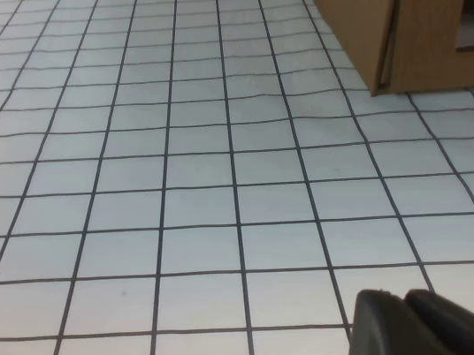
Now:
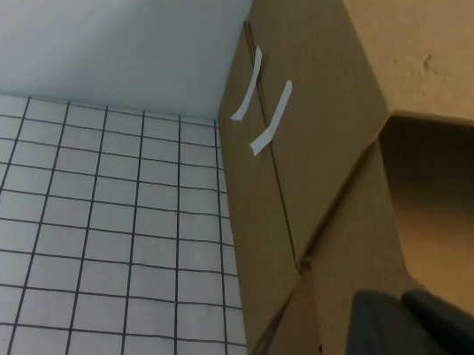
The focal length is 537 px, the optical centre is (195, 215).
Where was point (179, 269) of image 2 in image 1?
[275, 54]
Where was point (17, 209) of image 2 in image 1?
[101, 43]
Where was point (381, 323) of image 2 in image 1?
on the gripper
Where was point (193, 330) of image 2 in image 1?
[302, 87]
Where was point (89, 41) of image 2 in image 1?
out of view
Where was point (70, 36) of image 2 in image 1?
out of view
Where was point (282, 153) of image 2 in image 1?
out of view
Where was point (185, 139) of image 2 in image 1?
out of view
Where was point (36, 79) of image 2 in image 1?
out of view
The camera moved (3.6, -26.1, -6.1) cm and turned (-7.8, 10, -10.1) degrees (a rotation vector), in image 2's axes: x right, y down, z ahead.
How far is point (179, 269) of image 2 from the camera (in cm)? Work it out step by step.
Match in image 1: (275, 54)
Lens distortion: small
Without the rotation = (275, 54) rotated by (7.8, -10, 10.1) degrees = (217, -17)
Shift in y = -17 - 269 = -286 px
Pixels from centre = -17 - 215 = -232 px
Depth = (focal length * move down - pixels from centre * move ahead) / shift = (537 * (-26.1) - (-232) * (-6.1)) / (-286) = (-14015.7 - 1415.2) / (-286) = -15430.9 / (-286) = 54.0 cm
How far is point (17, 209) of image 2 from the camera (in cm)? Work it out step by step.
Match in image 1: (101, 43)
Lens distortion: small
Without the rotation = (101, 43) rotated by (7.8, -10, 10.1) degrees = (35, -76)
Shift in y = -76 - 209 = -285 px
Pixels from centre = -76 - 215 = -291 px
Depth = (focal length * move down - pixels from centre * move ahead) / shift = (537 * (-26.1) - (-291) * (-6.1)) / (-285) = (-14015.7 - 1775.1) / (-285) = -15790.8 / (-285) = 55.4 cm
